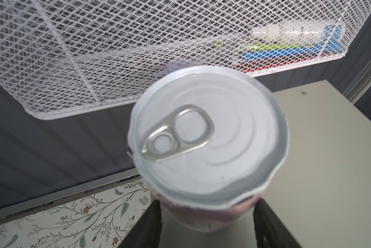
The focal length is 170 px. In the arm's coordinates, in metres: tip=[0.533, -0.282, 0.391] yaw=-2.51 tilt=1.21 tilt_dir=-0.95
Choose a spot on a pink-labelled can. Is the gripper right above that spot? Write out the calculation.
Pink-labelled can: at (209, 138)
Where the gripper would land: (205, 209)
Offset right in the picture: about 0.001 m
Offset up in the picture: about 0.015 m
Picture right, in the arm's axes = (cos(yaw), sin(yaw)) = (cos(-2.51), sin(-2.51)) = (-0.807, -0.590)
Picture up, in the arm's axes = (-sin(yaw), cos(yaw)) = (0.590, -0.807)
Move = offset right * picture right + offset up * picture up = 0.001 * (-0.807, -0.590) + 0.015 * (0.590, -0.807) = (0.008, -0.013) m
New position = tip + move = (0.533, -0.282) + (0.008, -0.013) = (0.541, -0.295) m
Length of the move = sqrt(0.008^2 + (-0.013)^2) = 0.015 m
Lined up (within 0.02 m)? 0.015 < 0.02, so yes
